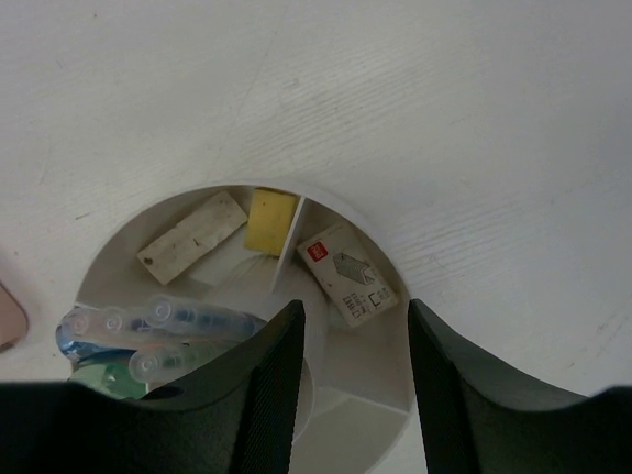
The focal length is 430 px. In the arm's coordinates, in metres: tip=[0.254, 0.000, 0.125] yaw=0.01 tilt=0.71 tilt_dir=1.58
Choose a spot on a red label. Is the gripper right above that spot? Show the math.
Red label: at (316, 252)
Going straight down, the gripper lands at: (357, 255)
Error right in the image ~ -0.021 m
Error up in the image ~ 0.001 m
Image right, in the arm's axes = (cos(yaw), sin(yaw)) = (cos(0.01), sin(0.01)) = (1.000, 0.010)
Image up, in the arm's axes = (-sin(yaw), cos(yaw)) = (-0.010, 1.000)
Move = error right * image right + error up * image up = -0.021 * (1.000, 0.010) + 0.001 * (-0.010, 1.000) = (-0.021, 0.001) m
Goal = tip + move = (0.254, 0.000) + (-0.021, 0.001) = (0.233, 0.001) m
Distance to move = sqrt((-0.021)**2 + 0.001**2) = 0.021 m
Lined up (within 0.02 m)? 0.021 >= 0.02, so no
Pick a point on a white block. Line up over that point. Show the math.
White block: at (218, 217)
Going straight down, the gripper lands at: (357, 255)
Error right in the image ~ -0.071 m
Error up in the image ~ 0.020 m
Image right, in the arm's axes = (cos(yaw), sin(yaw)) = (cos(0.01), sin(0.01)) = (1.000, 0.010)
Image up, in the arm's axes = (-sin(yaw), cos(yaw)) = (-0.010, 1.000)
Move = error right * image right + error up * image up = -0.071 * (1.000, 0.010) + 0.020 * (-0.010, 1.000) = (-0.071, 0.019) m
Goal = tip + move = (0.254, 0.000) + (-0.071, 0.019) = (0.183, 0.019) m
Distance to move = sqrt((-0.071)**2 + 0.019**2) = 0.073 m
Lined up before moving (within 0.02 m)? 0.073 >= 0.02, so no
